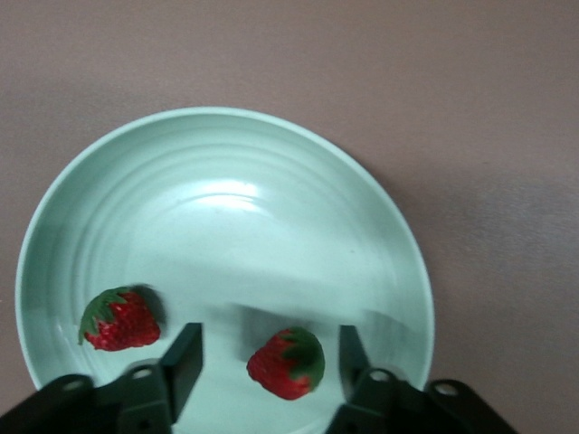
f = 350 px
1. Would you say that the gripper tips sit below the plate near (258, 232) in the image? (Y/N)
Y.
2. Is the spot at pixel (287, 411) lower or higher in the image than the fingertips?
Lower.
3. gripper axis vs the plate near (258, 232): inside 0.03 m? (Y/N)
N.
